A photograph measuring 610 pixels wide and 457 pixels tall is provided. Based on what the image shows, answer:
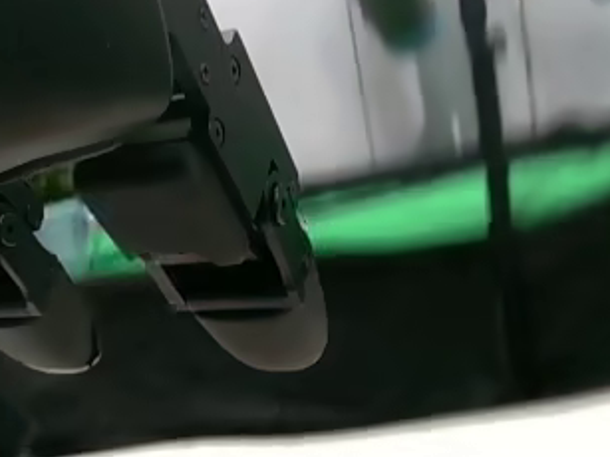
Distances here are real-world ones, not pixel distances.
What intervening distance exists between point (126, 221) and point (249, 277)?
2.5 centimetres

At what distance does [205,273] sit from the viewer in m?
0.147

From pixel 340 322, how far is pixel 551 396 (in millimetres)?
234

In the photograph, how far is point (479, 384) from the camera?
34.40 inches

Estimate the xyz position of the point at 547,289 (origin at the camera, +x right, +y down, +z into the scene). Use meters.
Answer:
(0.249, 0.065, 0.861)

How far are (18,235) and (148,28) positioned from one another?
7.6 cm

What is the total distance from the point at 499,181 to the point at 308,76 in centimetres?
82.6

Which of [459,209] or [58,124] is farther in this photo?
[459,209]

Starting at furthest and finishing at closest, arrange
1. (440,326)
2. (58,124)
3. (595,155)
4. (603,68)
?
(603,68) → (595,155) → (440,326) → (58,124)

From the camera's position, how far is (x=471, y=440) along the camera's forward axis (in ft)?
1.704

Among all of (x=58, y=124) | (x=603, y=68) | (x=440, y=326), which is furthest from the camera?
(x=603, y=68)

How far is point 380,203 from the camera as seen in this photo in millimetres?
990

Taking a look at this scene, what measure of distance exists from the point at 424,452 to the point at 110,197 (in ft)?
1.395

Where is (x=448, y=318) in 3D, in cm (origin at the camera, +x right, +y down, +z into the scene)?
(15.2, 9.9, 87.4)

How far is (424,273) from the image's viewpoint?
0.874 metres

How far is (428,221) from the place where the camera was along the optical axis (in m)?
0.888

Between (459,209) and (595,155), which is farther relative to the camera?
(595,155)

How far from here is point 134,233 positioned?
137mm

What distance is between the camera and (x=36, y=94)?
0.076m

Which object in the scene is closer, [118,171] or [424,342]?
[118,171]

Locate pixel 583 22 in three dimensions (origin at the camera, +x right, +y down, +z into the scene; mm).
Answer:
(508, -377, 1602)

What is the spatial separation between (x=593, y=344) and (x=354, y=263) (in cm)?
25.8

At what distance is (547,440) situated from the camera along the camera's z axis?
19.78 inches
